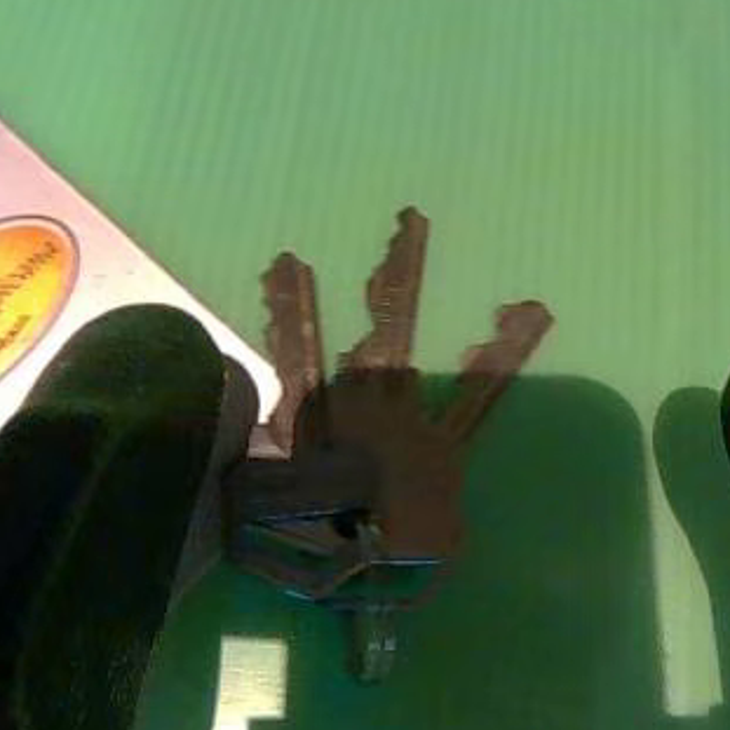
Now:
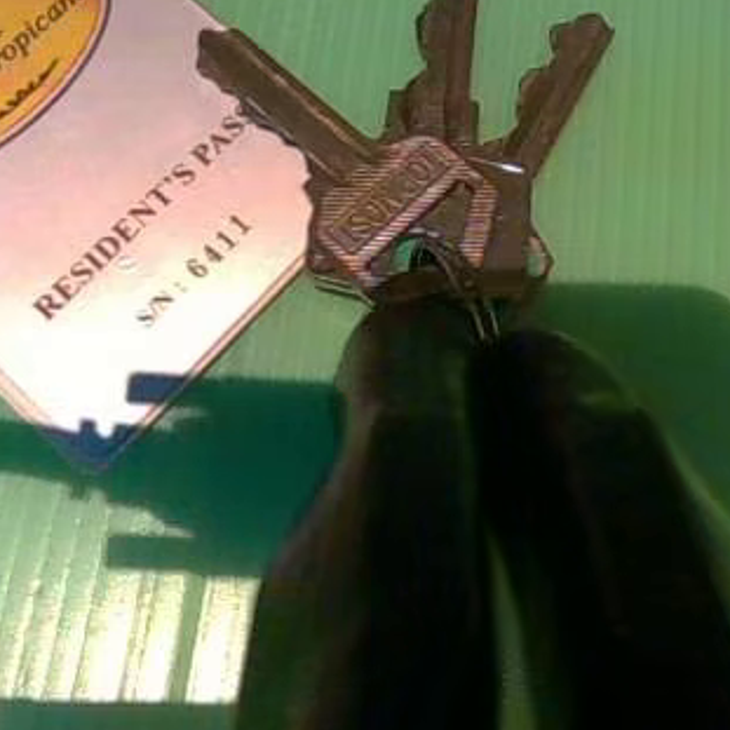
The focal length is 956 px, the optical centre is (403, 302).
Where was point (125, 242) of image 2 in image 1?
hidden
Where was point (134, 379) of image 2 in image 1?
hidden
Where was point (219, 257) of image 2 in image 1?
hidden
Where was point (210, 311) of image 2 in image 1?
hidden
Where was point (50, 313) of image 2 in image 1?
hidden
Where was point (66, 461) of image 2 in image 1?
hidden
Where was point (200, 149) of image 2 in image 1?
hidden
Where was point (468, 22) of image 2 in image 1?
[408, 285]
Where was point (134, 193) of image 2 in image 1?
hidden
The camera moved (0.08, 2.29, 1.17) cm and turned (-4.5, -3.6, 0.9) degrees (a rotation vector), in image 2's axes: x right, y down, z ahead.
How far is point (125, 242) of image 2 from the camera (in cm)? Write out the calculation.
In image 1: hidden, so can't triangulate
Depth ~ 11.2 cm
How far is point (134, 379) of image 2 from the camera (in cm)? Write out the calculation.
In image 1: hidden, so can't triangulate
Depth ~ 10.8 cm
